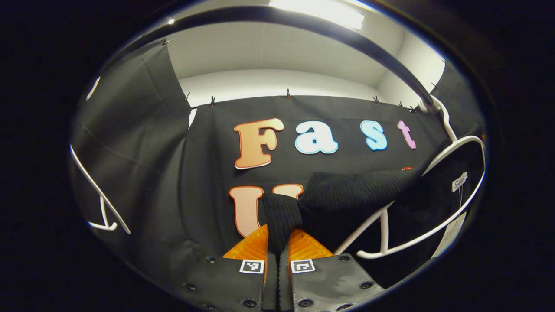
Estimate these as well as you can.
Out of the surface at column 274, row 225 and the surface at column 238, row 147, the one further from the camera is the surface at column 238, row 147.
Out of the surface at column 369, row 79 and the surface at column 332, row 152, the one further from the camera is the surface at column 369, row 79.
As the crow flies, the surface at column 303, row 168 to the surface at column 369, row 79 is 228.3 centimeters.
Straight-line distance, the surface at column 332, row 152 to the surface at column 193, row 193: 74.0 centimeters.
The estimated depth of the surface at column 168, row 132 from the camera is 58.8 centimeters.
